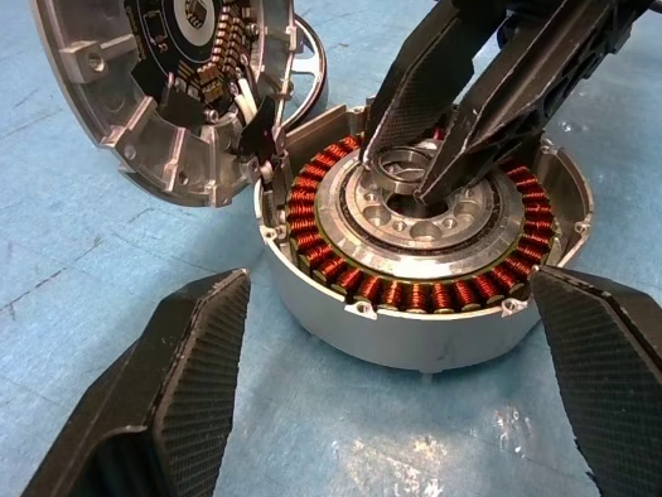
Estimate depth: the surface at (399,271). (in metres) Depth: 0.127m.
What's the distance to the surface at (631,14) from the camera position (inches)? Close to 5.1in.
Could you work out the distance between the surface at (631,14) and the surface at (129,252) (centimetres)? Looks like 16.8cm.
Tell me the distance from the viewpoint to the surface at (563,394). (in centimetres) That's 9.3cm.
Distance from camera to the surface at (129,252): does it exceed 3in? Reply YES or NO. YES.
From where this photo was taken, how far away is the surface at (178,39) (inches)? 4.5in, roughly.
